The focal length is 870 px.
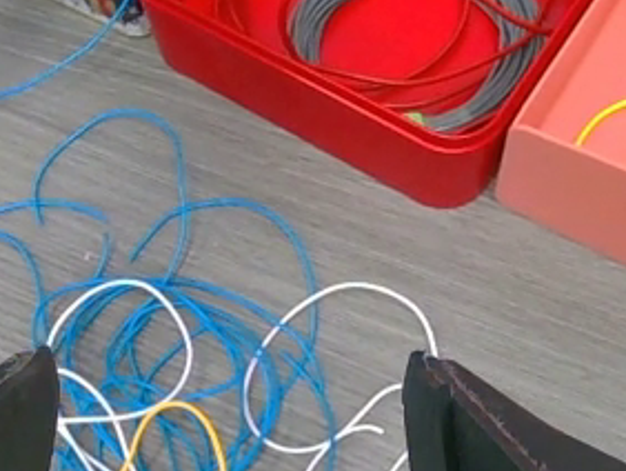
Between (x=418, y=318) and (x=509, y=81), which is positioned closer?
(x=418, y=318)

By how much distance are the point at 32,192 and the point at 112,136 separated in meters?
0.05

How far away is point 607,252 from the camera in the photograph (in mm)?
380

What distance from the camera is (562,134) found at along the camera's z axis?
407mm

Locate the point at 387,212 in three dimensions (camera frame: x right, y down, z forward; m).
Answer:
(0.033, -0.010, 0.398)

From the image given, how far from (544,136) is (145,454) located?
0.671 feet

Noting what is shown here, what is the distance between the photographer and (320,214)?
400 millimetres

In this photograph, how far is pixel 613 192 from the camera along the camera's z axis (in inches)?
13.39

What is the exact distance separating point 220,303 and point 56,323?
76 mm

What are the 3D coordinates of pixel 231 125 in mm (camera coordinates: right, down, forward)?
(-40, -53, 422)

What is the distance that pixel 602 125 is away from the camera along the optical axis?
1.336 feet

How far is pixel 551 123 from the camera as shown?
409mm

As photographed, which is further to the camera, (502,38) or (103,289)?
(502,38)

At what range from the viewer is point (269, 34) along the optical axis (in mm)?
438

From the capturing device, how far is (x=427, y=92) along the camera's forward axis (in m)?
0.42

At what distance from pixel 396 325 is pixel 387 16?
159 millimetres

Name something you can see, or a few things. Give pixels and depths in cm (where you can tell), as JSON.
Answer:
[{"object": "grey ring", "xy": [316, 16]}, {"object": "cables", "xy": [178, 412]}, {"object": "red box", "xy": [311, 101], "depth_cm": 37.8}, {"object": "salmon box", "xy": [600, 223], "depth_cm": 36.4}]

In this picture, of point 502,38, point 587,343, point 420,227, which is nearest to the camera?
point 587,343
